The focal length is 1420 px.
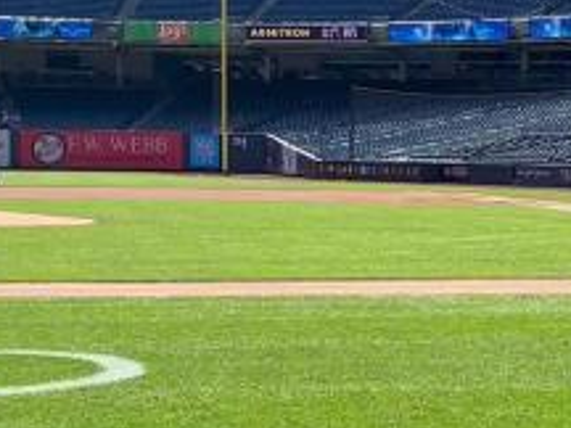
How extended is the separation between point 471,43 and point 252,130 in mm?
11811

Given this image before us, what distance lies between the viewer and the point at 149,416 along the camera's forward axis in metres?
7.36

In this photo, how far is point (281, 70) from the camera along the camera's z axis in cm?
7670

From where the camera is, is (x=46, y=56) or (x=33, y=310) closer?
(x=33, y=310)

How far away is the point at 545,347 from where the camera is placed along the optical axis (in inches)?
388

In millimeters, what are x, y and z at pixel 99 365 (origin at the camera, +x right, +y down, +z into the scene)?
(-1147, 948, 9066)

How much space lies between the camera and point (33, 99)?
246 ft

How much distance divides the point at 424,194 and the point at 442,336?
108ft

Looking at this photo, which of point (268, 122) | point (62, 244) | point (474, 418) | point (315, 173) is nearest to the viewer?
point (474, 418)

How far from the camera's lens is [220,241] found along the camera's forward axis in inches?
851

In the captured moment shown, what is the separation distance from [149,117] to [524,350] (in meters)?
64.0

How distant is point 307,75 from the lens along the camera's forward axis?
76258 mm

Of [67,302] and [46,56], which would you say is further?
[46,56]

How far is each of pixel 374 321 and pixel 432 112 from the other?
2171 inches

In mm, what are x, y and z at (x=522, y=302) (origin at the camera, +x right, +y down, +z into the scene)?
(2160, 811, 12871)

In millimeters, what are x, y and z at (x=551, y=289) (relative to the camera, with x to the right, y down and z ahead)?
(2694, 766, 14259)

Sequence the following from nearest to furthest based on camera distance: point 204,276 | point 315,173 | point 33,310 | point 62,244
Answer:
point 33,310, point 204,276, point 62,244, point 315,173

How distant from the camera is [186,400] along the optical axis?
781 centimetres

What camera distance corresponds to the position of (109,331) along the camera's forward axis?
35.7ft

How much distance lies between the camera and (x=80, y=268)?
658 inches

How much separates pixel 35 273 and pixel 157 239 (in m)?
6.18

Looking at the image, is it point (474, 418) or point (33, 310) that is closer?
point (474, 418)

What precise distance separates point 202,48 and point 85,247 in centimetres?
5251
